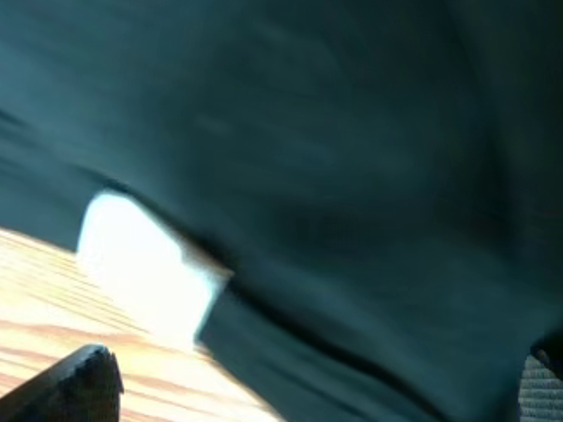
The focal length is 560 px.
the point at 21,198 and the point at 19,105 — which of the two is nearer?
the point at 19,105

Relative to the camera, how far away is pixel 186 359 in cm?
20.9

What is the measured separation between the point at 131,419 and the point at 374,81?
0.186 meters

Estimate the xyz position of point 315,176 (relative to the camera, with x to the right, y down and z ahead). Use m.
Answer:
(0.009, -0.009, 0.138)

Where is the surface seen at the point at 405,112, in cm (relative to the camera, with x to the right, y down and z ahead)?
(2.8, -2.2, 12.2)

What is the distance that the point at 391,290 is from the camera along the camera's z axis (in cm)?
13.9

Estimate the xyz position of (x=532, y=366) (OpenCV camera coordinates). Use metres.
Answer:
(0.042, 0.025, 0.091)

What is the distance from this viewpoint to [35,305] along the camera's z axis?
0.236 meters

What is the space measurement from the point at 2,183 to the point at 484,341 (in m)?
0.170

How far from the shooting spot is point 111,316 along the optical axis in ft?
0.711

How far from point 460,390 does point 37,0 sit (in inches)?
6.17

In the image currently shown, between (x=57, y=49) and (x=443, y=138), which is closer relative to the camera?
(x=443, y=138)

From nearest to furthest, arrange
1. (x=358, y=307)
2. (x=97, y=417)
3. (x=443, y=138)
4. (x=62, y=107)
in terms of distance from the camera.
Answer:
(x=97, y=417)
(x=443, y=138)
(x=358, y=307)
(x=62, y=107)

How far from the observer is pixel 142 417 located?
9.40 inches

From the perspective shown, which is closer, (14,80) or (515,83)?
(515,83)

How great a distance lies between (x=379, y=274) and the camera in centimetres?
13.9

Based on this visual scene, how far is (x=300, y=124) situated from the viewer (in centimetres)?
13.5

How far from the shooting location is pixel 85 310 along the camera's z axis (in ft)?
0.729

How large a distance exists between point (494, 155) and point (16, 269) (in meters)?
0.192

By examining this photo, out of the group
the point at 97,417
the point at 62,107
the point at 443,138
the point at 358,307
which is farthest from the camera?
the point at 62,107

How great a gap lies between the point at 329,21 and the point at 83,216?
0.113 metres

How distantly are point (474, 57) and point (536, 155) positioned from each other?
0.025 metres

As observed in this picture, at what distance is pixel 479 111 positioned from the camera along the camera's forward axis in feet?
0.381
